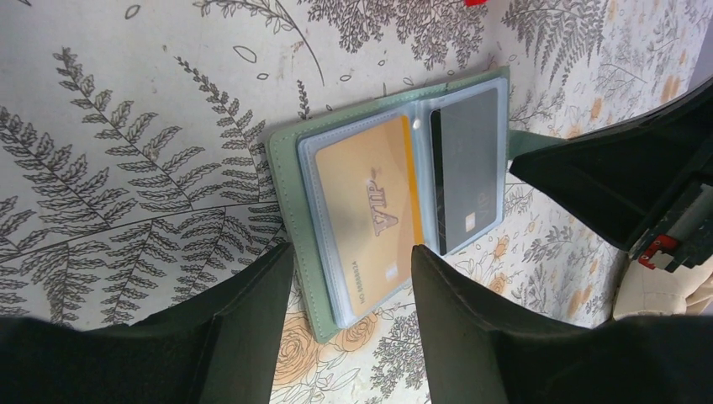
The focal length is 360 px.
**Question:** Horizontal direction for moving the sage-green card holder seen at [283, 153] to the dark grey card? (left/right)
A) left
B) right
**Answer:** B

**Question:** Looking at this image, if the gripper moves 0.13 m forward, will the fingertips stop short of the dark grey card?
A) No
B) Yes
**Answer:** A

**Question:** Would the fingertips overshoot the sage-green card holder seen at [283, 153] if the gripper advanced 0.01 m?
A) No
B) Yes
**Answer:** A

